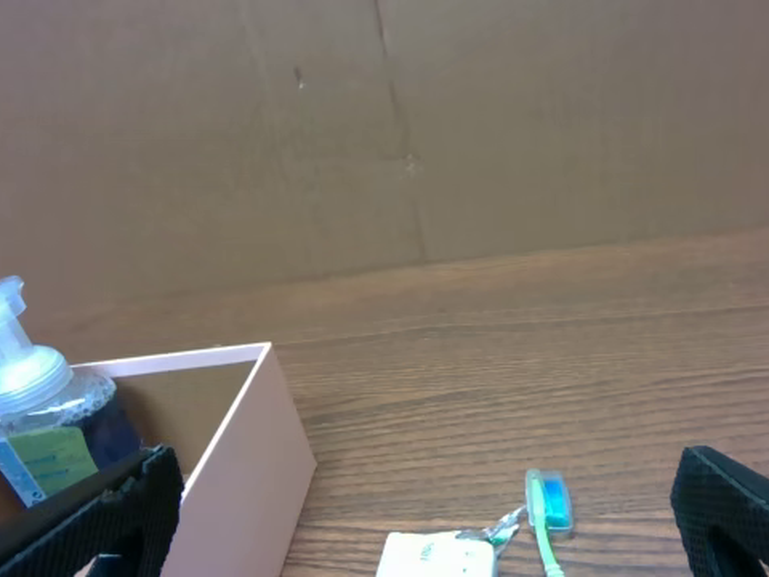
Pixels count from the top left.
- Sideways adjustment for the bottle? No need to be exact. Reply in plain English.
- Seen from the wrist camera, the bottle is offset from the fingertips by 8 inches left.
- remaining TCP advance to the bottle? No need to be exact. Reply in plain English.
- Along the gripper's pointing direction, the bottle lies ahead of the fingertips by 6 inches.
